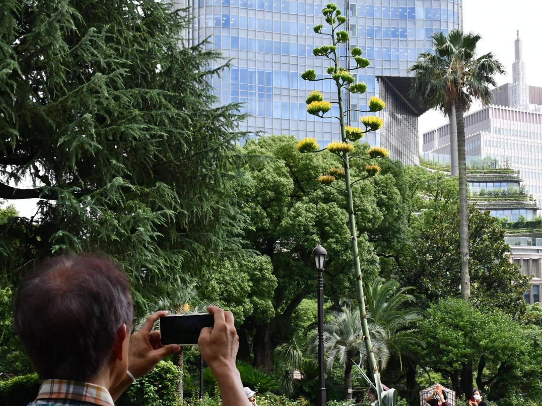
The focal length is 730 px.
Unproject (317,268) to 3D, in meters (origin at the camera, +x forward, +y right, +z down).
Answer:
(14.99, 0.95, 1.34)

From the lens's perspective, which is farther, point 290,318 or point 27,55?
point 290,318

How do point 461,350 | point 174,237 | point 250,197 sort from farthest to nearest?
1. point 250,197
2. point 461,350
3. point 174,237

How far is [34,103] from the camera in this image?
512 inches

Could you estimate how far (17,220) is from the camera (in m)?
13.8

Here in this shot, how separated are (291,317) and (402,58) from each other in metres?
45.5

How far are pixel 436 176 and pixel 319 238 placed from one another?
16453mm

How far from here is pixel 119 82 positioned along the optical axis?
13729 mm

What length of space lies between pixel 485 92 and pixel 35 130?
67.0 ft

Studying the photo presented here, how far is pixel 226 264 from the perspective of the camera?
21150mm

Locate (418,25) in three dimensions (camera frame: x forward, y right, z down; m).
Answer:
(72.07, 14.53, -17.54)

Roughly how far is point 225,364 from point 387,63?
7258cm

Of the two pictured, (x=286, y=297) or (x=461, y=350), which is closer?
(x=461, y=350)

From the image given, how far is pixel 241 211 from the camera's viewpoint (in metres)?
18.7

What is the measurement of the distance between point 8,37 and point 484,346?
19.1 meters

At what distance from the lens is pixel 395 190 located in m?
32.4

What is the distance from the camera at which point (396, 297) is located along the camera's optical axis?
90.0 feet

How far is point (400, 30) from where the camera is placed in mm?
71872

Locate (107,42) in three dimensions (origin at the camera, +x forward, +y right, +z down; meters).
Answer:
(15.65, -3.51, -3.44)

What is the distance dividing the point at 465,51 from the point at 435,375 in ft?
46.9

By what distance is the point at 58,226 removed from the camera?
13123 mm

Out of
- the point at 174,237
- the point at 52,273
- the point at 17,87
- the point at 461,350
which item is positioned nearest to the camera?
the point at 52,273

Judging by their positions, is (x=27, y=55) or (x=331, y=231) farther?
(x=331, y=231)
